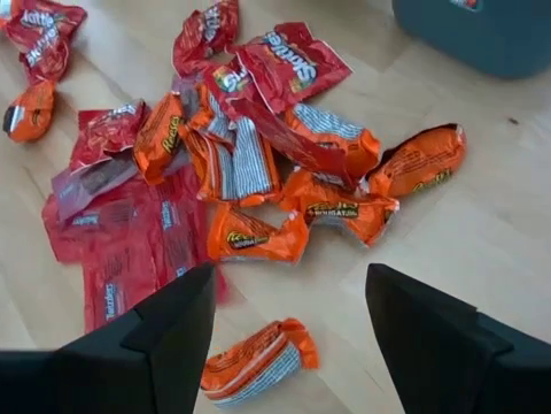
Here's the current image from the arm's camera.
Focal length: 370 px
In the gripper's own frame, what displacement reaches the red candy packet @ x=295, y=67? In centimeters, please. 2 centimeters right; 6 centimeters up; 21 centimeters forward
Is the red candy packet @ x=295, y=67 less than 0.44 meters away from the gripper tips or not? yes
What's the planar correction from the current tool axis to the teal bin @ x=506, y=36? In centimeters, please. 13 centimeters right; 7 centimeters up
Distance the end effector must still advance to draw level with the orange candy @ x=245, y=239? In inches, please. 5 inches
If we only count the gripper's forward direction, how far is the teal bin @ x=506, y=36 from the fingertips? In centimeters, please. 13 centimeters
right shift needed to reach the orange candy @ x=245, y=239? no
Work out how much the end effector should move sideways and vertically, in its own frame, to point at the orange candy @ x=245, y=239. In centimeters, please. 2 centimeters left; 4 centimeters down
